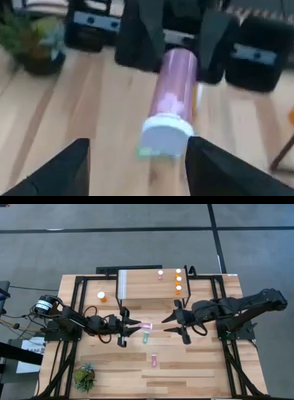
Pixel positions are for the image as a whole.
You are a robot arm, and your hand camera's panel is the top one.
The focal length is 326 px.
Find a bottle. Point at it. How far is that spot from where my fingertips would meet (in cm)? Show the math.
Where the fingertips would meet: pixel (139, 152), depth: about 10.9 cm
Bottle: pixel (175, 86), depth: about 17.6 cm
Forward = object depth - fingertip depth = 17.6 - 10.9 = 6.7 cm
Right of the fingertips: about 2.6 cm
Down from the fingertips: about -2.4 cm
Total distance = sqrt(forward^2 + right^2 + down^2) = sqrt(6.7^2 + 2.6^2 + (-2.4)^2) = 7.6 cm
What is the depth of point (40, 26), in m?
0.54
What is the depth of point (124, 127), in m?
0.52
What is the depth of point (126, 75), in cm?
60.8
